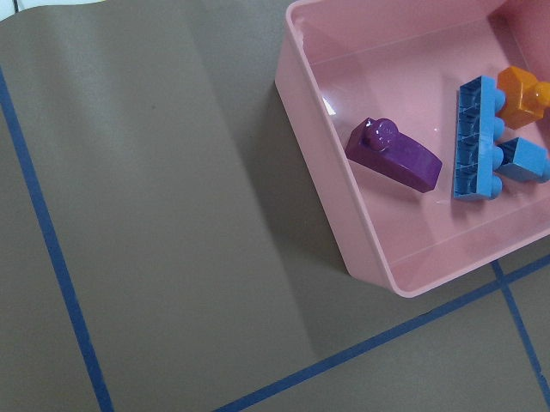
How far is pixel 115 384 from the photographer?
0.34 m

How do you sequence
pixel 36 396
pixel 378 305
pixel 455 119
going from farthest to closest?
pixel 455 119
pixel 378 305
pixel 36 396

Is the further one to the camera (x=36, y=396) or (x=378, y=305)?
(x=378, y=305)

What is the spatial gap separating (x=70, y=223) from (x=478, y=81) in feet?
1.40

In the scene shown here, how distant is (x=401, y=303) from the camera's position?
0.40 m

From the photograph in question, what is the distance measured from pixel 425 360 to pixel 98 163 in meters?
0.37

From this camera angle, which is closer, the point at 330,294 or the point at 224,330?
the point at 224,330

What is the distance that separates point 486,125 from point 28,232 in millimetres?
447

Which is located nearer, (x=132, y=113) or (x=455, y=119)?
(x=132, y=113)

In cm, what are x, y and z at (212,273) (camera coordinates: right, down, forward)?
(-5.8, 6.0, 36.9)

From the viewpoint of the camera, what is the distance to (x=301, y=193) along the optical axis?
1.302 feet

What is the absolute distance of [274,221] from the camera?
38.8 cm

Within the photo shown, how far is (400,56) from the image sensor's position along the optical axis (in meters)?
0.44

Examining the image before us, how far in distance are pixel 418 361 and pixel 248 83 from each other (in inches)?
12.80

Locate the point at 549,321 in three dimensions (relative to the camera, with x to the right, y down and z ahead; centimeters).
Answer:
(29.6, 12.2, 42.9)

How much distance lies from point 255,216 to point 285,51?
0.15m

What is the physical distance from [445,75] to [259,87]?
0.700 ft

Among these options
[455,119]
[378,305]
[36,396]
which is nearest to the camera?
[36,396]

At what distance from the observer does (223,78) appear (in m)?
0.40

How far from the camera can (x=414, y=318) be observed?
0.40 metres

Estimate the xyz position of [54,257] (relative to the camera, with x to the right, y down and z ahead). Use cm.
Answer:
(-19.1, 4.2, 34.6)

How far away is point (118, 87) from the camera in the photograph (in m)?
0.38

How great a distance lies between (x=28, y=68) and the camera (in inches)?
14.37
